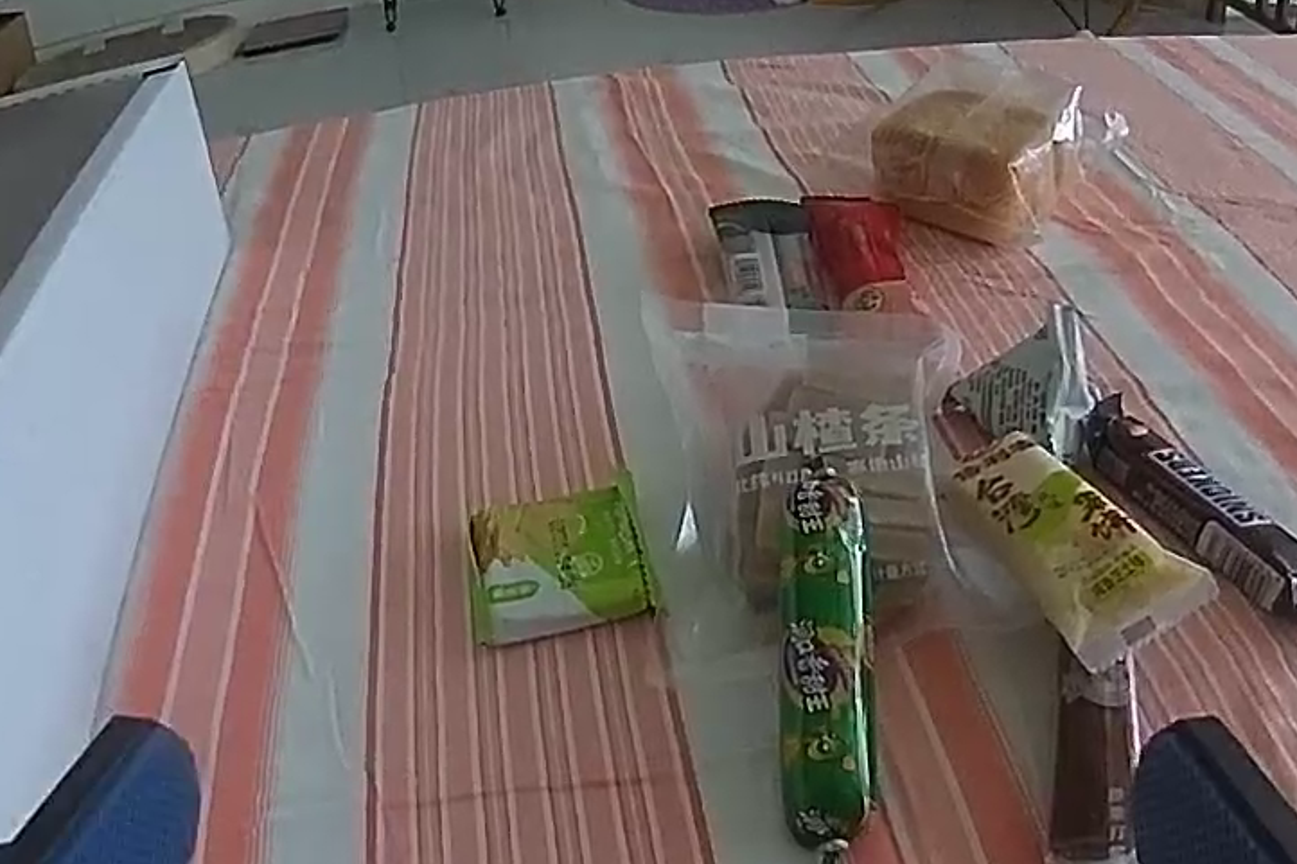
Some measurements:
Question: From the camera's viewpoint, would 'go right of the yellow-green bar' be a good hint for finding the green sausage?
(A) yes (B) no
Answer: B

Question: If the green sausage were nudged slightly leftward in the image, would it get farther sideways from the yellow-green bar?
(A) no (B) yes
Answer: B

